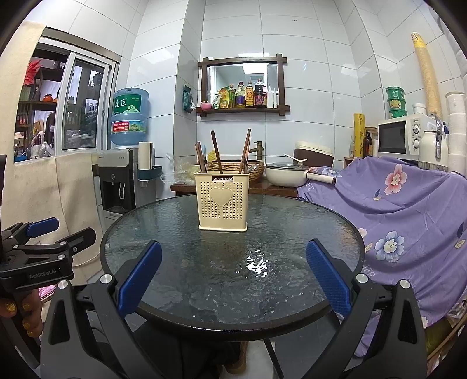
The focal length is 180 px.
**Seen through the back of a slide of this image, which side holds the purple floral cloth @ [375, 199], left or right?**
Left

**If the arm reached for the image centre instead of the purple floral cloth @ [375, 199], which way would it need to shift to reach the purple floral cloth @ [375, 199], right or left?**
Right

